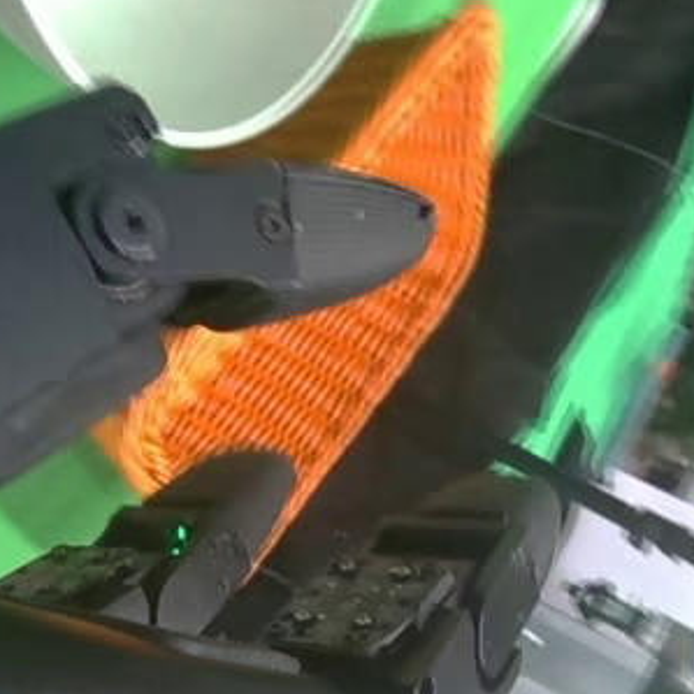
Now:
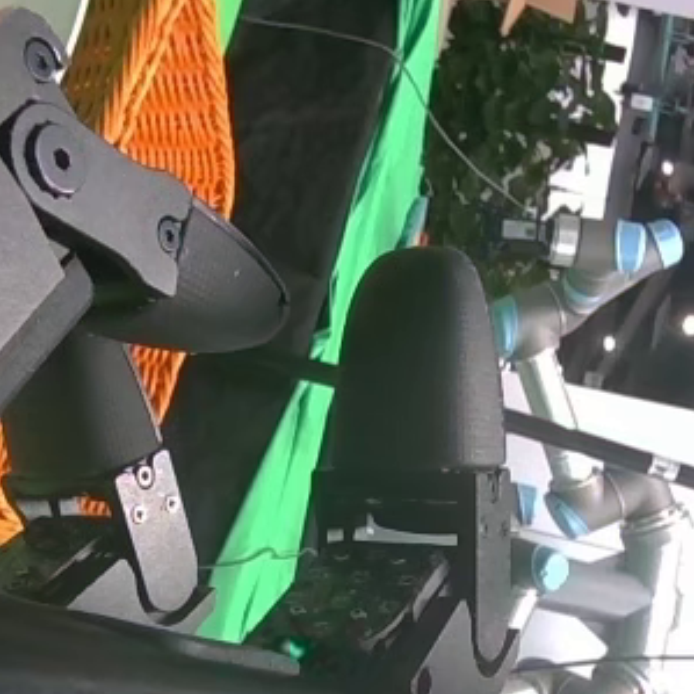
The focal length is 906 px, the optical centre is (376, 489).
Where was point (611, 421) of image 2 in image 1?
out of view
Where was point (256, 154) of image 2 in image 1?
[518, 241]
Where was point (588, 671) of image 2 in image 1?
out of view
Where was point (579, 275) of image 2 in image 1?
out of view
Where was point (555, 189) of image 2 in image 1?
out of view
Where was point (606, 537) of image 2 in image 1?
out of view
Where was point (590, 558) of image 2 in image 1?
out of view
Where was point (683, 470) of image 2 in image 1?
out of view
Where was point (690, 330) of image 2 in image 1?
out of view
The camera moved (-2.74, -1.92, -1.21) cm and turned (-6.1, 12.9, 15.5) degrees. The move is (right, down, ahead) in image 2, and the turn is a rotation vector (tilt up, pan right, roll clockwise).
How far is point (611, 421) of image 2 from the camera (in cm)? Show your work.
Match in image 1: out of view, so can't triangulate
Depth ≈ 205.8 cm
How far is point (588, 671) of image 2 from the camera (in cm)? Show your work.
Match in image 1: out of view, so can't triangulate
Depth ≈ 179.4 cm
